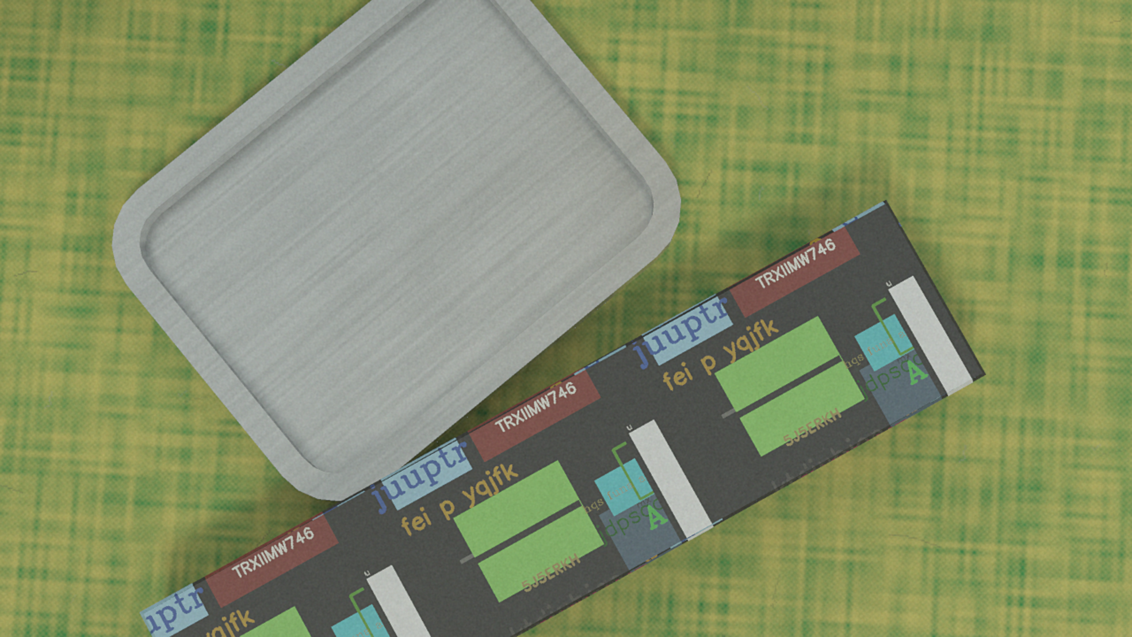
(1) What's the z-distance of the box near (x=611, y=457) from the camera? [inches]
Solution: about 21.7in
(2) What distance is there between the tray near (x=395, y=232) and the box near (x=611, y=457)? [inches]
Solution: about 3.3in
(3) Judging from the image, how far is the spot at (x=325, y=420) from the spot at (x=441, y=574)? [inches]
Solution: about 2.3in
(4) The spot at (x=441, y=57) to the spot at (x=875, y=495), how far? [inches]
Solution: about 6.1in
(5) Give me the depth of the spot at (x=325, y=420). [inches]
Solution: about 23.1in
(6) So how far away from us is the spot at (x=72, y=587) in this picture? [inches]
Solution: about 23.0in
